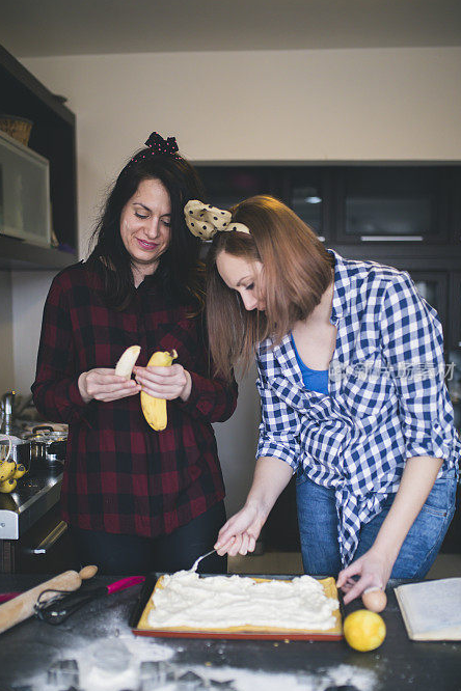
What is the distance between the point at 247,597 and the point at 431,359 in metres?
0.55

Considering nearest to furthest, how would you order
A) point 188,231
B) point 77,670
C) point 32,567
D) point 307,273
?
point 77,670 < point 307,273 < point 188,231 < point 32,567

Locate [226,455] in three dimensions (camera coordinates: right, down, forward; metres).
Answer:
(-0.02, 0.62, 3.77)

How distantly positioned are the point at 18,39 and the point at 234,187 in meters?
1.39

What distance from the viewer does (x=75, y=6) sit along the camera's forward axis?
283 cm

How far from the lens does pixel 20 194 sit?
108 inches

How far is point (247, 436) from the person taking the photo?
378cm

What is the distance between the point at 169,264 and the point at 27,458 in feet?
3.55

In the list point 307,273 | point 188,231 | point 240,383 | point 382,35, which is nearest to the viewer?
point 307,273

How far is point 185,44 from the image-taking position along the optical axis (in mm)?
3280

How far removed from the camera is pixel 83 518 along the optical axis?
154 cm

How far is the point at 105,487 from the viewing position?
1.54 meters

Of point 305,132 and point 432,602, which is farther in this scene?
point 305,132

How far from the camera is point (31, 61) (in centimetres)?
342

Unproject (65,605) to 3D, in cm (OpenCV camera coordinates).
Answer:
(-28, 44, 112)

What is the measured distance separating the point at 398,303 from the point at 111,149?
2.47 meters

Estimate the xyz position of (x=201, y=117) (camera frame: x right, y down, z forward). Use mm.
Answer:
(-142, -1126, 3382)

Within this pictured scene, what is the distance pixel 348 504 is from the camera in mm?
1425

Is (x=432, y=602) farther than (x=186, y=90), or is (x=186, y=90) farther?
(x=186, y=90)

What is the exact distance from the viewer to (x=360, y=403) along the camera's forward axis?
1.39m

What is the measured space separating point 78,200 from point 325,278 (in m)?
2.34

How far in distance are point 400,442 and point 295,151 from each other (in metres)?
2.29

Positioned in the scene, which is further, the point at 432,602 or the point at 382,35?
the point at 382,35
